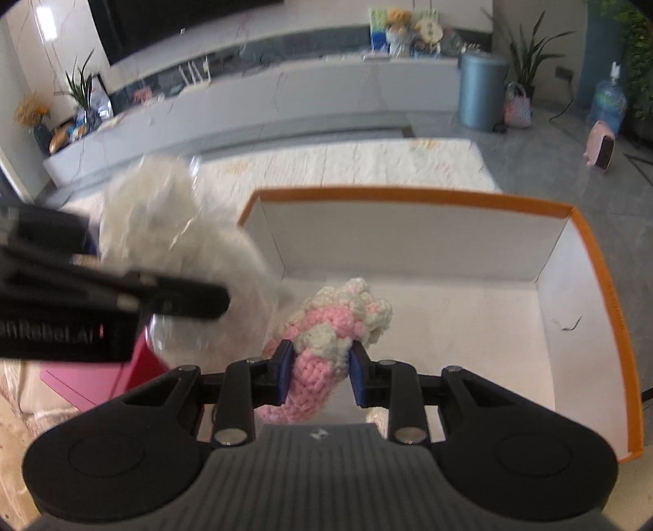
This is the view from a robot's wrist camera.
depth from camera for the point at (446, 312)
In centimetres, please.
28.7cm
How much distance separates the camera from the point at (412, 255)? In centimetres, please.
28.3cm
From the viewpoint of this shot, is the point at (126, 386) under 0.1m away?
No
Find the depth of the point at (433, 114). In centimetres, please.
142.7cm
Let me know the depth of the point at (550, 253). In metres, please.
0.232m
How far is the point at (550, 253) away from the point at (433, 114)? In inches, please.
59.6in
